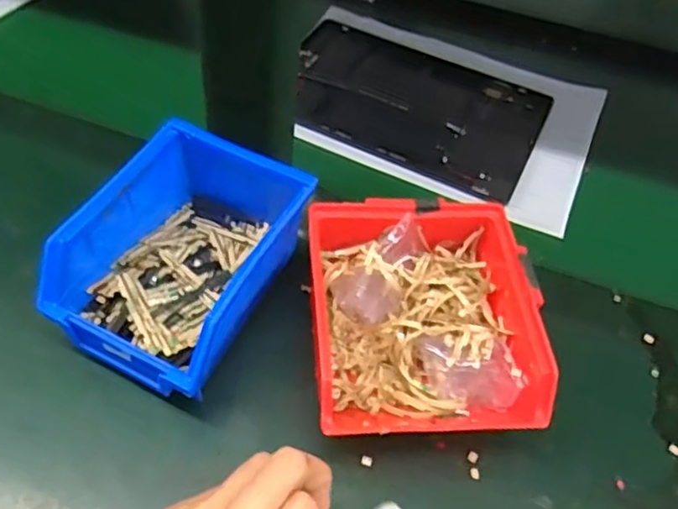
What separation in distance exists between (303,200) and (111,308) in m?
0.132

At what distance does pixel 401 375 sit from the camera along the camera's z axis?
1.214 feet

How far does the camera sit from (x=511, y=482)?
349 mm

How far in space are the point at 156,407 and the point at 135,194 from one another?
12.8cm

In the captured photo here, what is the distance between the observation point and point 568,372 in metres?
0.393

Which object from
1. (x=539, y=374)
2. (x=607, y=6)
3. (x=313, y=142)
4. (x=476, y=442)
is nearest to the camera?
(x=539, y=374)

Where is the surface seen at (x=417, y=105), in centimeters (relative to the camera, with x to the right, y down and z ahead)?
(6.9, -13.2, 55.5)

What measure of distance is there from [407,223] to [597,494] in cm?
18.4

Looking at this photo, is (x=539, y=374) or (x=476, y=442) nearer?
(x=539, y=374)

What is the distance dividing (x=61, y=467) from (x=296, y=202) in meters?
0.194

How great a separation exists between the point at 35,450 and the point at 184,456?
0.262 feet

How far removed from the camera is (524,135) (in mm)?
538

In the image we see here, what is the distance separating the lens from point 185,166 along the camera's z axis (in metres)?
0.408

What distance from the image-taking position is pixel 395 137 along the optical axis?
0.524 metres

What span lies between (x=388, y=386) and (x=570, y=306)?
14.0 cm

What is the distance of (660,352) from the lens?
16.10 inches

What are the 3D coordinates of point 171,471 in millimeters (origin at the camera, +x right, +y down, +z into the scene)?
(-91, 118, 336)

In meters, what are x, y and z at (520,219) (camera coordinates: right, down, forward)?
(0.138, -0.027, 0.481)

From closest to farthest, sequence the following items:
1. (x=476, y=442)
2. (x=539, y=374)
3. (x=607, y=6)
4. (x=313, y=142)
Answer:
1. (x=539, y=374)
2. (x=476, y=442)
3. (x=313, y=142)
4. (x=607, y=6)

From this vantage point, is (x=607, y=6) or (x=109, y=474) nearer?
(x=109, y=474)

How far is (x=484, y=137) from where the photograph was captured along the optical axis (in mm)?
534

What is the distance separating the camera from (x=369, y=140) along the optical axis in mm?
519

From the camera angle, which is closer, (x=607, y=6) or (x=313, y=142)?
(x=313, y=142)
